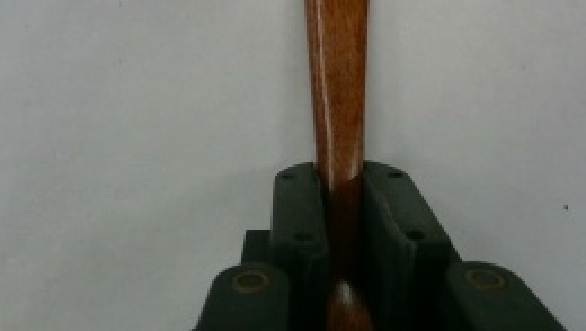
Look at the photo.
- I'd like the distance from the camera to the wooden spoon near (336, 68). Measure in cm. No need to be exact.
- About 9 cm.
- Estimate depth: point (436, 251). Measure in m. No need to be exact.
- That's 0.07 m.
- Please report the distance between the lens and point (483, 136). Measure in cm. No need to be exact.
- That's 11 cm.
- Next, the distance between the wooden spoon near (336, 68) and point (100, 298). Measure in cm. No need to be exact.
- The distance is about 7 cm.
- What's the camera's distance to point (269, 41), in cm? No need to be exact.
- It's about 11 cm away.
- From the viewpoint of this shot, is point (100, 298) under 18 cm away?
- Yes
